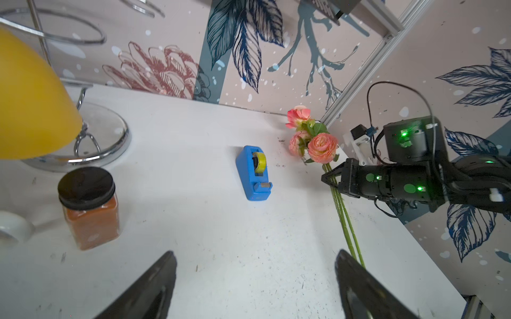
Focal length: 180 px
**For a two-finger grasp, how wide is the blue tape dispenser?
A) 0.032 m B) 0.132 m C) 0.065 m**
C)

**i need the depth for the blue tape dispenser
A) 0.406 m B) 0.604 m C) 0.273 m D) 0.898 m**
A)

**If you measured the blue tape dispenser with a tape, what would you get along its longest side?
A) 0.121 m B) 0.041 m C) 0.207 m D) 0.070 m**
A)

